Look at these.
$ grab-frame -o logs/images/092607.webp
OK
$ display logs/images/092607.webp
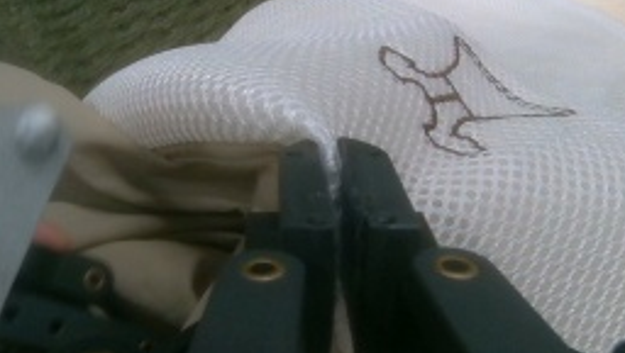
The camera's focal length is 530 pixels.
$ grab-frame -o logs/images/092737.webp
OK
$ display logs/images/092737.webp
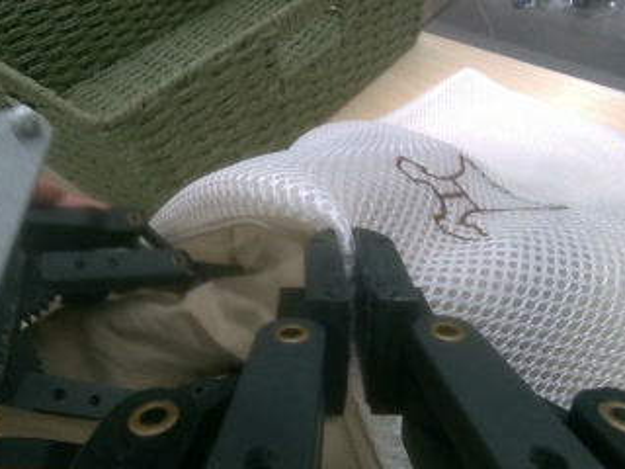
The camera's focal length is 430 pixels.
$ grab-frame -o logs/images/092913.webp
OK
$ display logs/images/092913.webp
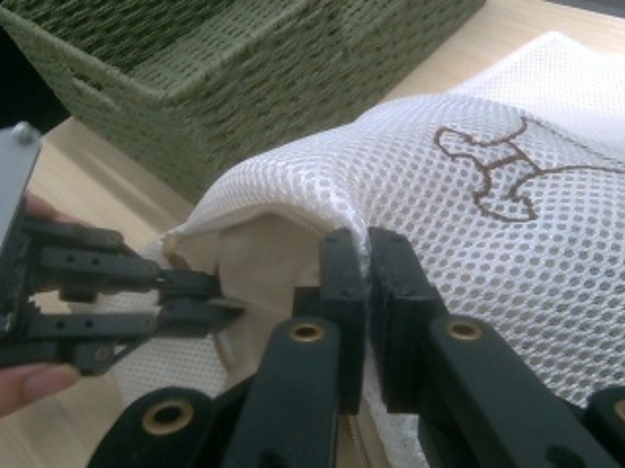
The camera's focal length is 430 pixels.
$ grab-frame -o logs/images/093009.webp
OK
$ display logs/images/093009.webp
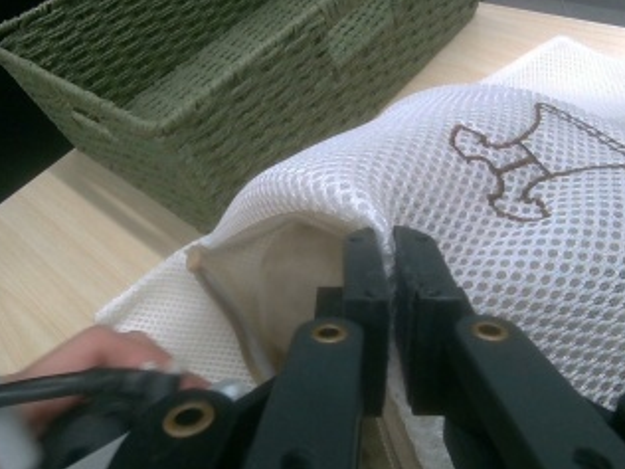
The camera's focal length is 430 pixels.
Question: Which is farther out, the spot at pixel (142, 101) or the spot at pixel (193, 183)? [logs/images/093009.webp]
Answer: the spot at pixel (142, 101)

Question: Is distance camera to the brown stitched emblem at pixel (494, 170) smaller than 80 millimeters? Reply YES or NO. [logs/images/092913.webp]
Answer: NO

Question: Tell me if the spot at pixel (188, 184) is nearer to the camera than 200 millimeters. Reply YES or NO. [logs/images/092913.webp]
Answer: NO

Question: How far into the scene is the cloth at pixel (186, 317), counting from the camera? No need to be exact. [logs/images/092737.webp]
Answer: about 137 millimeters

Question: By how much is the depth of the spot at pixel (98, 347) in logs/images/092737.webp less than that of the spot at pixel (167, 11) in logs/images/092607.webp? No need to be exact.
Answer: 153 millimeters

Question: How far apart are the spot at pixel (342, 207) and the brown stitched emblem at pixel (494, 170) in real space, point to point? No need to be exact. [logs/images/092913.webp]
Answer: about 88 millimeters

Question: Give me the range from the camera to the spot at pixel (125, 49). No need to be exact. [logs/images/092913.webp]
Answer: about 433 millimeters

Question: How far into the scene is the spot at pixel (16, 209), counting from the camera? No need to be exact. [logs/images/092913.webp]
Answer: about 130 millimeters

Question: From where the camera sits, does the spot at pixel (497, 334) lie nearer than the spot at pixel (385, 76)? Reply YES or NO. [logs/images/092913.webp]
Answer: YES

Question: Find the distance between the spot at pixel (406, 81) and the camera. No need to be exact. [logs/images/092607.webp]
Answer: about 171 millimeters

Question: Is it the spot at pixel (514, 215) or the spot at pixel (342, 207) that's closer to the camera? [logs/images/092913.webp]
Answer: the spot at pixel (342, 207)

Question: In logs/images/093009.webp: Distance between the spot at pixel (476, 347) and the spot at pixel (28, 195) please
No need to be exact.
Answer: about 470 millimeters

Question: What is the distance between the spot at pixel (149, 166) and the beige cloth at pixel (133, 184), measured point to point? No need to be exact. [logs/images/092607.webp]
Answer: about 8 millimeters

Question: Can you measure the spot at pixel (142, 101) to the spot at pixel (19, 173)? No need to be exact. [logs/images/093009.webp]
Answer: about 188 millimeters

